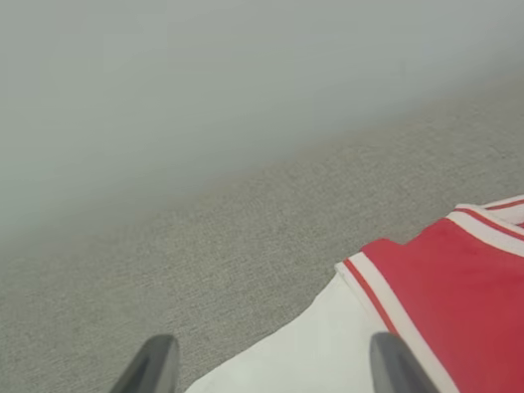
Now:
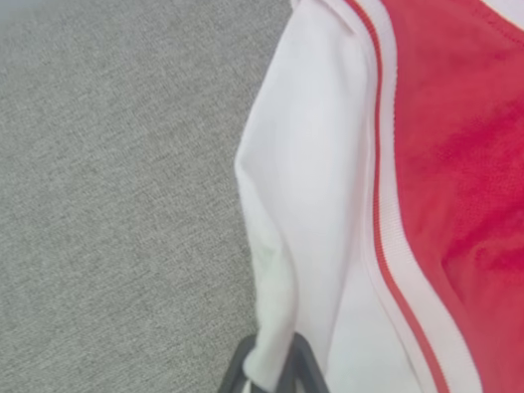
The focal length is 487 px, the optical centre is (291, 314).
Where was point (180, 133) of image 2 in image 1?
[278, 315]
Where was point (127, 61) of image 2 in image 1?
[243, 254]
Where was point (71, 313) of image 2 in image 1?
out of view
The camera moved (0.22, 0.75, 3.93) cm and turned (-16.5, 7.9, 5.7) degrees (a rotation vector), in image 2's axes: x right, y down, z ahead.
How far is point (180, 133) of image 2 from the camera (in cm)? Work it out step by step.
Same point in image 1: (278, 315)
Lens distortion: small
With the camera's turn undone = (278, 315) rotated by (16.5, -7.9, -5.7) degrees = (201, 175)
Disparity in y = 175 - 133 = 42 px
Pixels from centre = 175 - 314 = -139 px
Depth = (focal length * move down - pixels from centre * move ahead) / disparity = (487 * 0.75 - (-139) * 3.93) / 42 = (365.25 - (-546.27)) / 42 = 911.52 / 42 = 21.7 cm
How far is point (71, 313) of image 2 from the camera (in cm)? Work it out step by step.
Same point in image 1: out of view, so can't triangulate
Depth by eye: about 19.4 cm
